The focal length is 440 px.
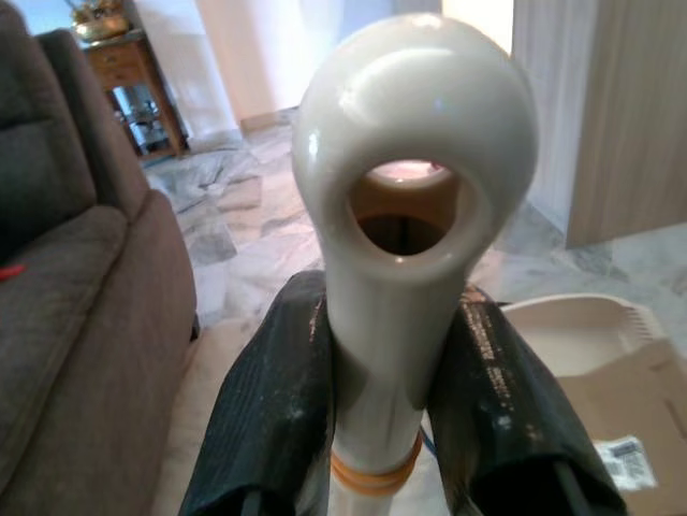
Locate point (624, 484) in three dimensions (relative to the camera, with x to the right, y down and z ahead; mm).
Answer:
(266, 220, 423)

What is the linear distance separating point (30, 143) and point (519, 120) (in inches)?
38.16

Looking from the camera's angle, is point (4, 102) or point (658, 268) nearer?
point (4, 102)

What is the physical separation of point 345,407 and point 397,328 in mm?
28

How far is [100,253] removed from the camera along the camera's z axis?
790 mm

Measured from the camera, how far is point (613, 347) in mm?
502

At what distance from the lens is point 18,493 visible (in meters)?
0.458

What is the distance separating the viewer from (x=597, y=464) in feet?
0.203

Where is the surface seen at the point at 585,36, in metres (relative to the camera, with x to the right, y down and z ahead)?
(0.534, -0.496, 0.986)

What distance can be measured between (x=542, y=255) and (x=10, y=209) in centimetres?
127.4

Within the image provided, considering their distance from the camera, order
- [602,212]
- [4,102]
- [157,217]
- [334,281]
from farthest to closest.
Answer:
[602,212], [157,217], [4,102], [334,281]

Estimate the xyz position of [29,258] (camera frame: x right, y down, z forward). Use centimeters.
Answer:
(-55.8, 0.4, 76.1)

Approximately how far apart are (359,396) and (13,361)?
1.971ft

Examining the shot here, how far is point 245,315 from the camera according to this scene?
4.239ft

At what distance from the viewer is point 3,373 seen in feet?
1.634

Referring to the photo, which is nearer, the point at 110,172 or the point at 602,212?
the point at 110,172

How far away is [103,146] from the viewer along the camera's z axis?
0.880m

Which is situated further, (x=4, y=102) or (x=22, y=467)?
(x=4, y=102)

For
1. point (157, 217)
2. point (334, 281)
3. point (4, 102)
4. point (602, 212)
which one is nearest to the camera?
point (334, 281)

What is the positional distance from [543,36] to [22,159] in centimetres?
123.8

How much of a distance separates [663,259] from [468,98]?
137.9 centimetres

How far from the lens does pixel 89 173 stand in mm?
861

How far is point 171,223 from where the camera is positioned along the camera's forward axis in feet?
3.437
